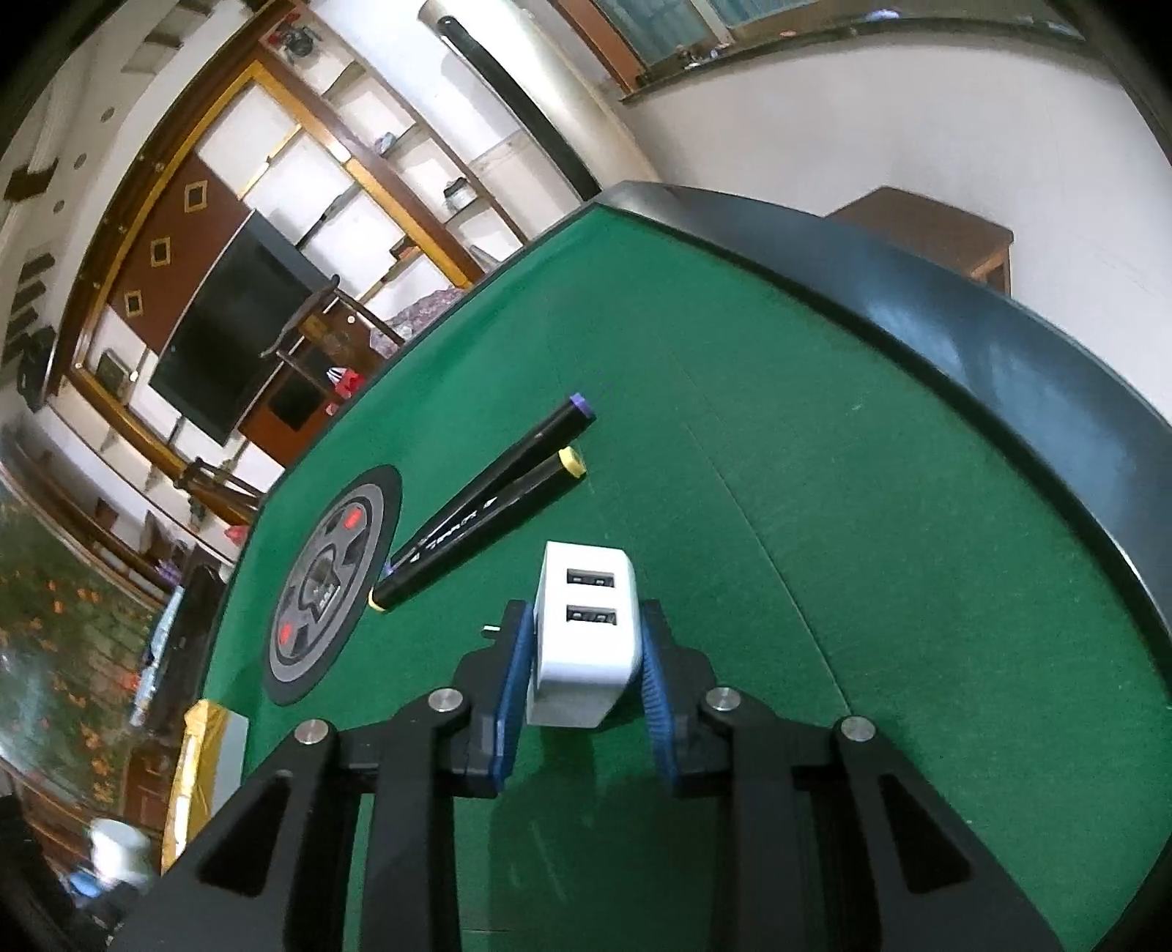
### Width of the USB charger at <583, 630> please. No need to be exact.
25 mm

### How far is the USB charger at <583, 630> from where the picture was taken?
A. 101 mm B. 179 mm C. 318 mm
A

